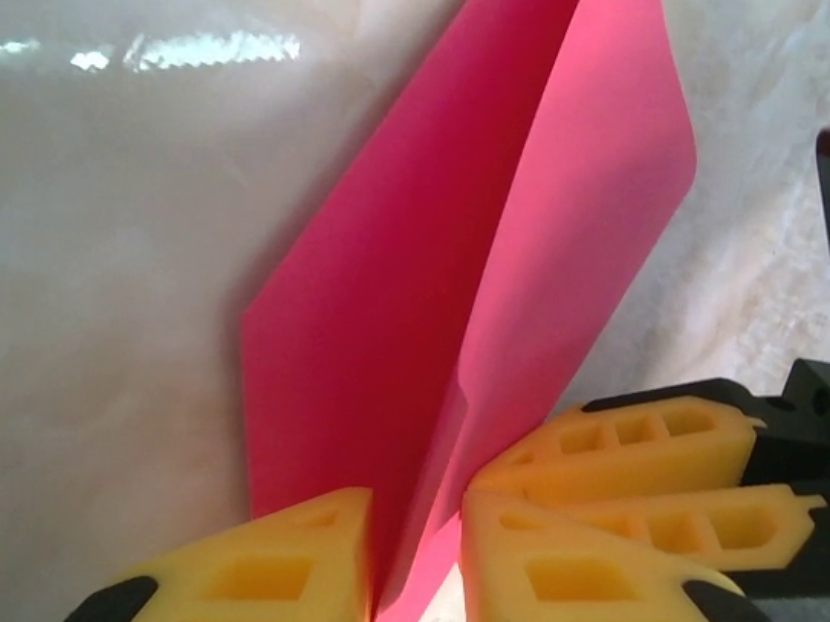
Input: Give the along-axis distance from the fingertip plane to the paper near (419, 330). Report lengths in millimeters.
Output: Roughly 11 mm.
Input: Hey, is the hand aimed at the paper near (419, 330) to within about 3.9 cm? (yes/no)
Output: yes
